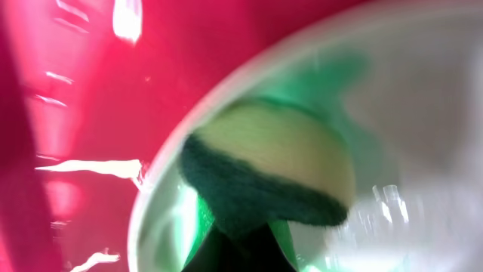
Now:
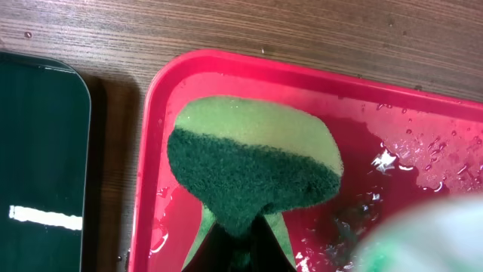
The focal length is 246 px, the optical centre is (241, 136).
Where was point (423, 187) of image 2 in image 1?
out of view
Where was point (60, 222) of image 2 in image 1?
out of view
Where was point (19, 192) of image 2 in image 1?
out of view
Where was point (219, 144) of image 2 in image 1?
moved
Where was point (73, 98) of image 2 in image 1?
out of view
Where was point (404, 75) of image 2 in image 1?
out of view
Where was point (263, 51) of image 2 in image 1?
out of view
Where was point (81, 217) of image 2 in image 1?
out of view
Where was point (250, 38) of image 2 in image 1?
out of view
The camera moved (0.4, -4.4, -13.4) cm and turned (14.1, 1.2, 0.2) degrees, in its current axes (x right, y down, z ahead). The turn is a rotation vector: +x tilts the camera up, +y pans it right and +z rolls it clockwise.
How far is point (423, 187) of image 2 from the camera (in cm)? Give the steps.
In image 1: out of view, so can't triangulate
Depth by eye ≈ 23.5 cm
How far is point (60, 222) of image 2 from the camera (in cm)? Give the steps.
In image 1: out of view, so can't triangulate
Depth by eye ≈ 20.8 cm
